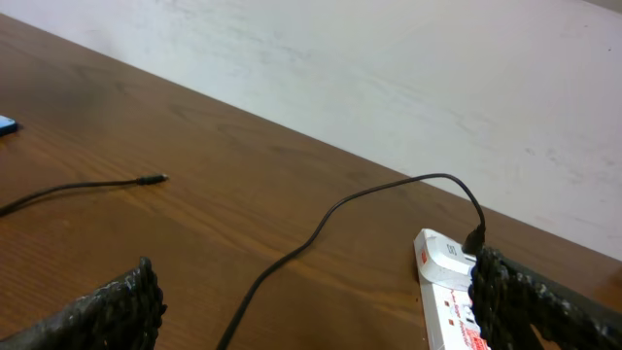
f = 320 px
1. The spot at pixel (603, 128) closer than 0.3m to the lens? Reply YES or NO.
NO
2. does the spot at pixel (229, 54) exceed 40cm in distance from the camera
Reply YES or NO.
YES
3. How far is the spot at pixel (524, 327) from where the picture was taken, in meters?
I'd estimate 0.079m.
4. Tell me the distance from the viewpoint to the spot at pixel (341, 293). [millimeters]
The camera is 319mm from the spot at pixel (341, 293).
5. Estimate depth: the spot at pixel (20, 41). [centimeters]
The camera is 59.4cm from the spot at pixel (20, 41).
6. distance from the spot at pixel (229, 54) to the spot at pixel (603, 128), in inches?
Just about 25.8in.
